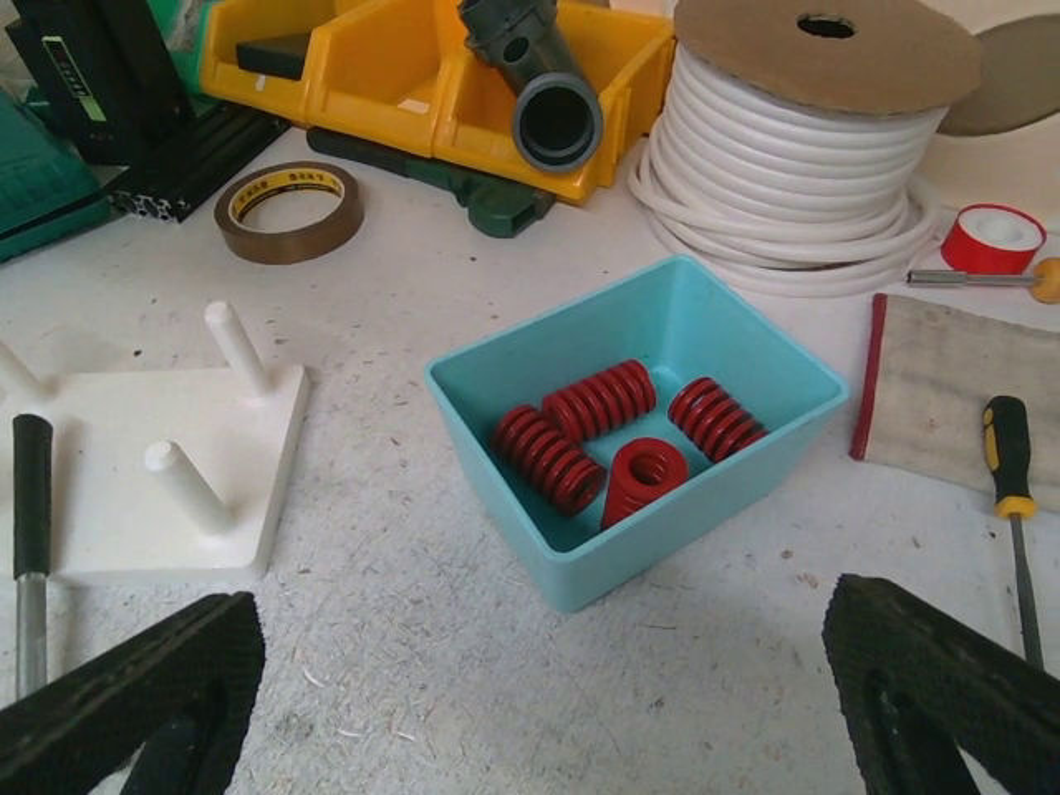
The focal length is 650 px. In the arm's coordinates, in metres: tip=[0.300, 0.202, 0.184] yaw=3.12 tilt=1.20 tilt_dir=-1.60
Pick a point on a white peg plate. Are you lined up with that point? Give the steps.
White peg plate: at (100, 497)
Spot straight below the gripper: below the picture
Gap right in the picture ≈ -0.207 m
Gap up in the picture ≈ 0.124 m
Picture right, in the arm's axes = (cos(yaw), sin(yaw)) = (cos(3.12), sin(3.12)) = (-1.000, 0.022)
Picture up, in the arm's axes = (-sin(yaw), cos(yaw)) = (-0.022, -1.000)
Move = gap right · picture right + gap up · picture up = -0.207 · (-1.000, 0.022) + 0.124 · (-0.022, -1.000) = (0.204, -0.129) m
Goal = tip + move = (0.300, 0.202) + (0.204, -0.129) = (0.504, 0.073) m
Distance to move = √(0.204² + (-0.129)²) = 0.241 m
Lined up (within 0.02 m)? 0.241 ≥ 0.02, so no
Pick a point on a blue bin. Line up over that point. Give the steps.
Blue bin: at (696, 514)
Spot straight below the gripper: below the picture
Gap right in the picture ≈ 0.065 m
Gap up in the picture ≈ 0.098 m
Picture right, in the arm's axes = (cos(yaw), sin(yaw)) = (cos(3.12), sin(3.12)) = (-1.000, 0.022)
Picture up, in the arm's axes = (-sin(yaw), cos(yaw)) = (-0.022, -1.000)
Move = gap right · picture right + gap up · picture up = 0.065 · (-1.000, 0.022) + 0.098 · (-0.022, -1.000) = (-0.067, -0.097) m
Goal = tip + move = (0.300, 0.202) + (-0.067, -0.097) = (0.233, 0.105) m
Distance to move = √((-0.067)² + (-0.097)²) = 0.118 m
Lined up already (within 0.02 m)? 0.118 ≥ 0.02, so no
